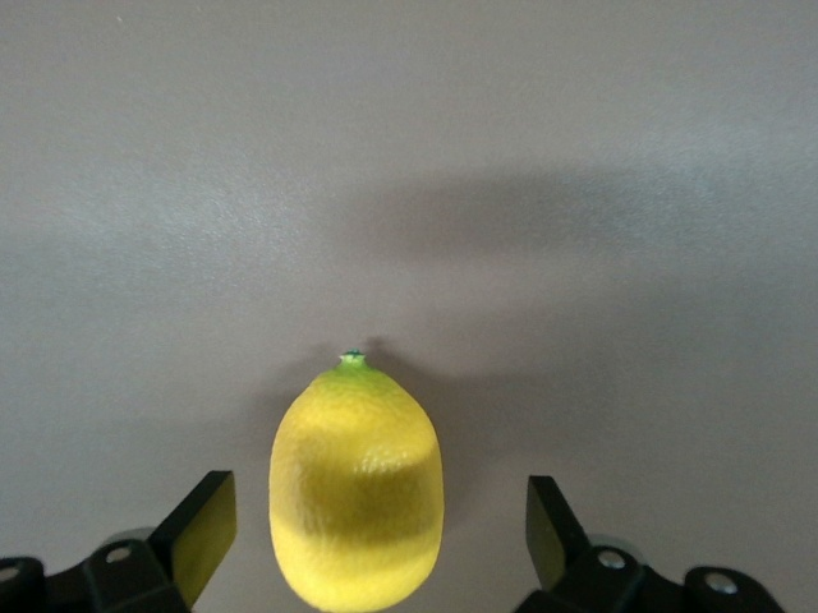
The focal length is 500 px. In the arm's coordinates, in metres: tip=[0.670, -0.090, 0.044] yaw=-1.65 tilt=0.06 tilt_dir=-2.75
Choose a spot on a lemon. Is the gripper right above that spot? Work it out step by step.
Lemon: at (355, 469)
Where the gripper would land: (381, 499)
Error right in the image ≈ -0.007 m
Error up in the image ≈ 0.015 m
Image right, in the arm's axes = (cos(yaw), sin(yaw)) = (cos(-1.65), sin(-1.65)) = (-0.079, -0.997)
Image up, in the arm's axes = (-sin(yaw), cos(yaw)) = (0.997, -0.079)
Move = error right × image right + error up × image up = -0.007 × (-0.079, -0.997) + 0.015 × (0.997, -0.079) = (0.016, 0.006) m
Target = tip + move = (0.670, -0.090) + (0.016, 0.006) = (0.686, -0.084) m
Distance to move = √(0.016² + 0.006²) = 0.017 m
Lined up (within 0.02 m)? 0.017 < 0.02, so yes
